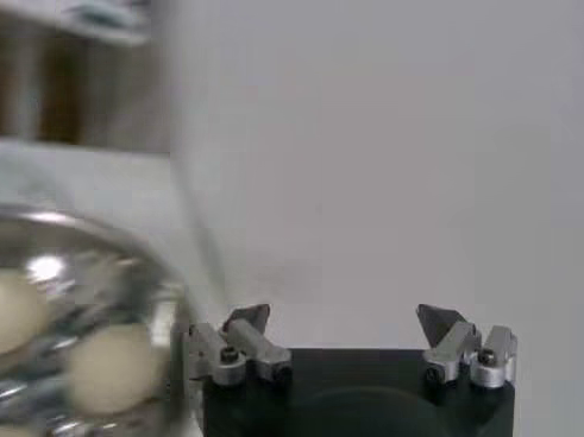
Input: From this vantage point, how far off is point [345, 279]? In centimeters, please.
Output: From the lens, point [345, 279] is about 44.0 cm away.
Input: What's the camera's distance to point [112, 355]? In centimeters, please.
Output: Measured from the camera, point [112, 355] is 34.3 cm away.
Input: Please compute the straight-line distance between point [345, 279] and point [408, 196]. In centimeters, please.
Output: The real-world distance between point [345, 279] and point [408, 196] is approximately 12.7 cm.
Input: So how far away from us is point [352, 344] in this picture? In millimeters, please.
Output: From where the picture was taken, point [352, 344] is about 429 mm away.
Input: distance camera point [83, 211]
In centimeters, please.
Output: Measured from the camera, point [83, 211] is 68.9 cm away.
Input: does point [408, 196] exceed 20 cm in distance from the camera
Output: Yes.
